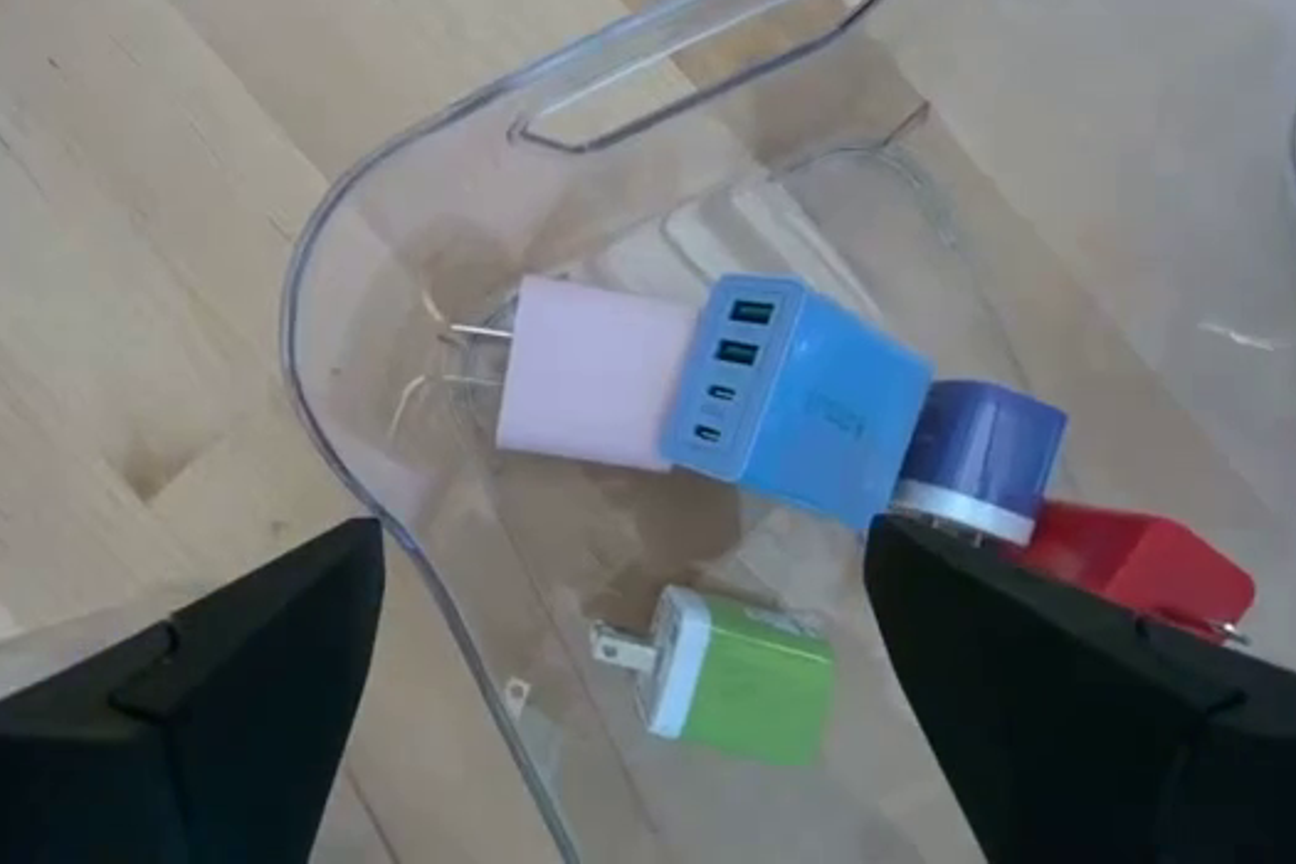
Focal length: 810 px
(1) Can I get the width of the blue plug block at (801,386)?
Solution: about 2.2 inches
